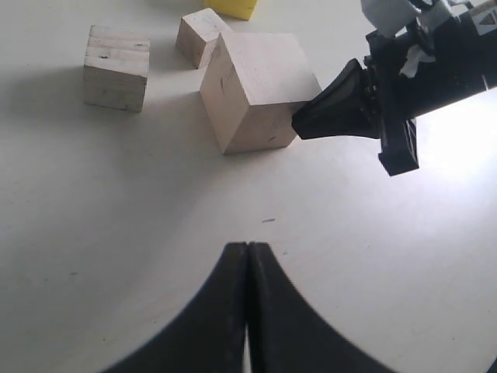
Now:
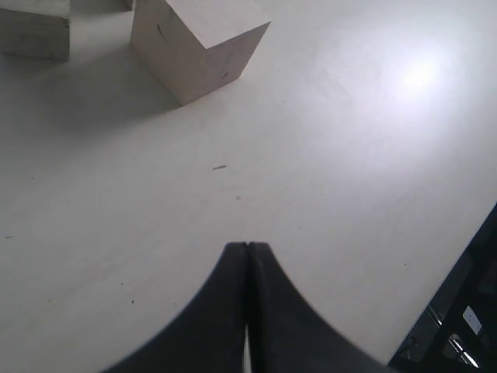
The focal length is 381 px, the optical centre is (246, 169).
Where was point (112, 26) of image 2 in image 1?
[180, 82]
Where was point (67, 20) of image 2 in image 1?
[145, 78]
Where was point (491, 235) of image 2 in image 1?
out of view
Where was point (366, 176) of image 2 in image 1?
[414, 241]
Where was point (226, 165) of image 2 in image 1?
[275, 219]
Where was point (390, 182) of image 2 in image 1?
[438, 248]
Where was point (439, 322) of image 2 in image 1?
out of view
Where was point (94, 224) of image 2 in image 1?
[149, 267]
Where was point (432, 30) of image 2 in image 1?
[484, 97]
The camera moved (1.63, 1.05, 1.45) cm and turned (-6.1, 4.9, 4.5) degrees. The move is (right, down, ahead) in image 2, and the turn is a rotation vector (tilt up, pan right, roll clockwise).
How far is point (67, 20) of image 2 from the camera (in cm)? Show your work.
Same point in image 1: (145, 78)
Lens distortion: small
With the camera's turn undone = (145, 78) rotated by (6.1, -4.9, -4.5) degrees = (96, 41)
Parallax in x = 96 - 67 = 29 px
Pixels from centre = 96 - 246 = -150 px
Depth = (focal length · move right - pixels from centre · move ahead) / parallax = (381 · 1.63 - (-150) · 1.45) / 29 = (621.03 - (-217.5)) / 29 = 838.53 / 29 = 28.9 cm
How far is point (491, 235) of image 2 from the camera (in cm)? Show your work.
Same point in image 1: out of view, so can't triangulate
Estimated depth ≈ 51.8 cm
